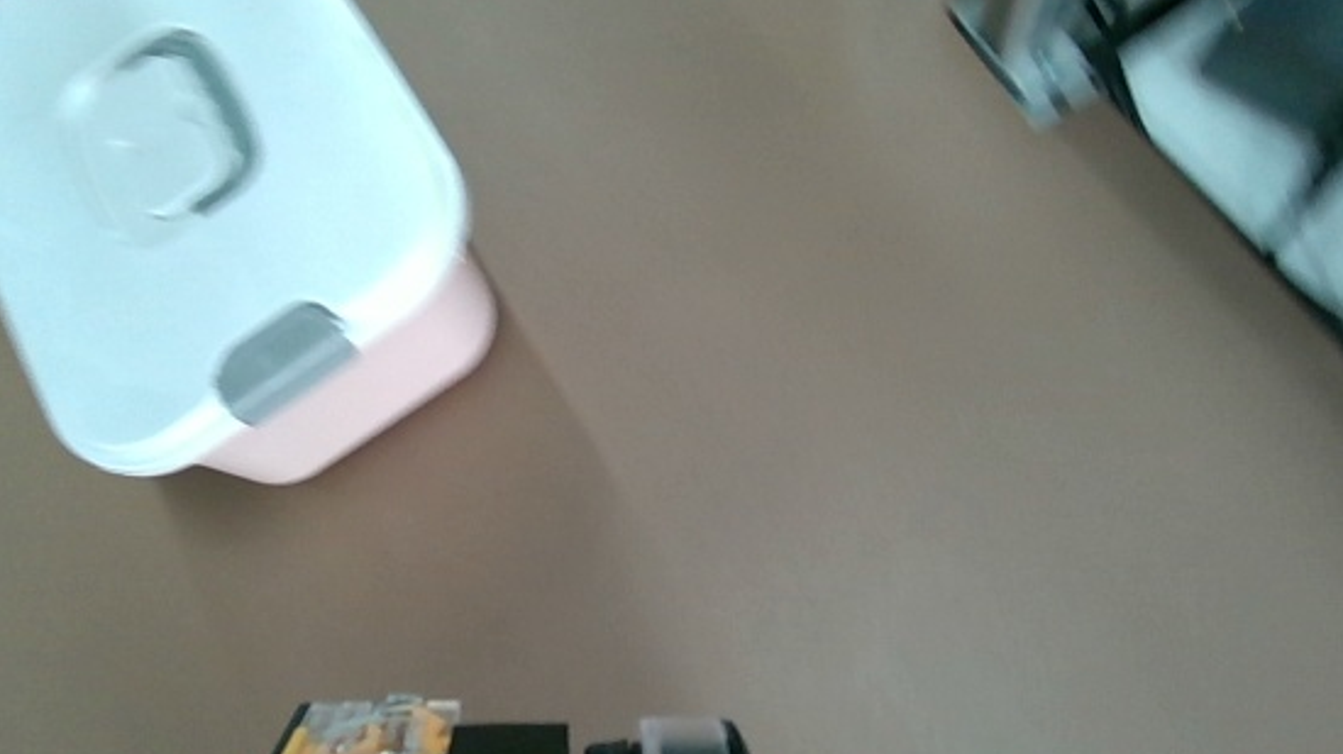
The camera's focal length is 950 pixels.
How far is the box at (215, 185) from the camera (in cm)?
49.7
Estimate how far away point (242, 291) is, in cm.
46.3
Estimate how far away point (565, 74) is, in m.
0.63
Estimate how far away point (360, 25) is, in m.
0.49
